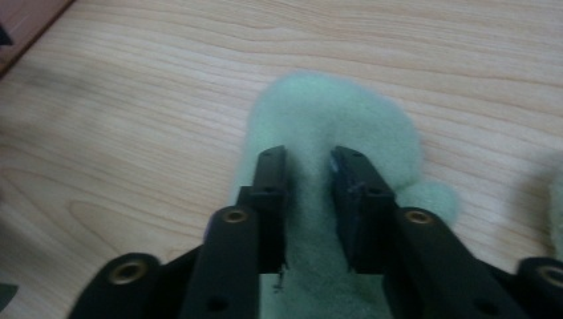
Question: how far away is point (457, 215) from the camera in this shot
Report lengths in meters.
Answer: 0.104 m.

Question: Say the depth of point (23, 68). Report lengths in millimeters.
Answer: 182 mm.

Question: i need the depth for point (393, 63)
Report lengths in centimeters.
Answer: 14.2 cm.

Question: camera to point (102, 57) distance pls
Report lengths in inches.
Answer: 6.9 in.

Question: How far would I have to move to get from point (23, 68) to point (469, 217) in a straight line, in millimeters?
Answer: 258 mm.

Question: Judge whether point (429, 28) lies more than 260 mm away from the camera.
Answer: No.

